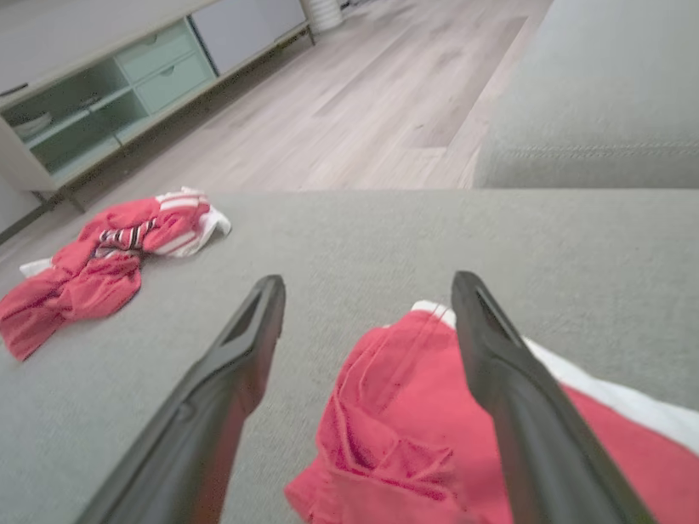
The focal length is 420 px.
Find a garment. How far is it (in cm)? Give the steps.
Pixel: (80, 284)
Opposite edges: (2, 335), (203, 195)
Size in pixels = √((203 - 2)² + (335 - 195)²) = 245 px
Actual size ≈ 23.6 cm
Distance from the camera = focal length × actual size / size in pixels = 420 × 23.6 / 245 = 40.5 cm
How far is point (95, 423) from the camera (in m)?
0.302
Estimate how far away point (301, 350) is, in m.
0.284
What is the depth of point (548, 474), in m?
0.061
